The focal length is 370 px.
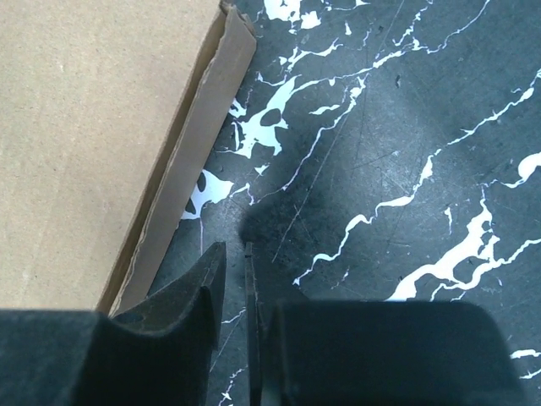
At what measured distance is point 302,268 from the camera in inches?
6.74

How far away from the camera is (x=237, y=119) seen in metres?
0.162

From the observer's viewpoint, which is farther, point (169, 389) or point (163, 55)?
point (163, 55)

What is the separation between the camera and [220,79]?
125 mm

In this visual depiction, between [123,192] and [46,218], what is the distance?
0.033 meters

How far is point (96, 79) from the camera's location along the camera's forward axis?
0.113 meters

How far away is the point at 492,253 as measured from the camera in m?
0.158

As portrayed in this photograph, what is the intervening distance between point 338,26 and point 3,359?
0.154m

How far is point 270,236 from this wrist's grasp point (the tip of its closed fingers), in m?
0.027

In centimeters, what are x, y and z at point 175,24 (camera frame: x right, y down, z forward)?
(-2.8, -5.2, 10.6)

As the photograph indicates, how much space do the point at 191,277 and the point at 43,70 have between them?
8.4 centimetres

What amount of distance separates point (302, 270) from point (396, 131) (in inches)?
2.89

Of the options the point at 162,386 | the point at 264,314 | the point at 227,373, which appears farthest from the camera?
the point at 227,373

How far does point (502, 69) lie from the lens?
144 mm

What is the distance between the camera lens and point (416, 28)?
0.145 meters

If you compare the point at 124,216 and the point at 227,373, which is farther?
the point at 227,373

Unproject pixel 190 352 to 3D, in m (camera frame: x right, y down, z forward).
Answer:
(-0.015, 0.029, 0.069)

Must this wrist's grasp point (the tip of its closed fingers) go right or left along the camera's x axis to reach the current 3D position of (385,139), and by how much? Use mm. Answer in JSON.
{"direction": "right", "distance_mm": 63}

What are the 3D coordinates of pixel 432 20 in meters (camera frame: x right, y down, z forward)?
(0.062, -0.070, 0.144)

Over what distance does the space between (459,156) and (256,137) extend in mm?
84

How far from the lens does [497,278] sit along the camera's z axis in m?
0.160

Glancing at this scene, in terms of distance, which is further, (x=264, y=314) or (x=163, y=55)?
(x=163, y=55)

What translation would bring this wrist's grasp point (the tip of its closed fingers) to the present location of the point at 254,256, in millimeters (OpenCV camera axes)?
(10, -1, -27)

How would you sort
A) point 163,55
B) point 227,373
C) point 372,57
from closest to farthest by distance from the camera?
1. point 163,55
2. point 372,57
3. point 227,373

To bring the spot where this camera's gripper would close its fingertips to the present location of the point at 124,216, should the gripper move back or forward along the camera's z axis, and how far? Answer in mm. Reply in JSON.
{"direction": "back", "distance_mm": 27}

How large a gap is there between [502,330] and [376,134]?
103 millimetres

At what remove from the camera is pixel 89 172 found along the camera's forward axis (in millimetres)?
120
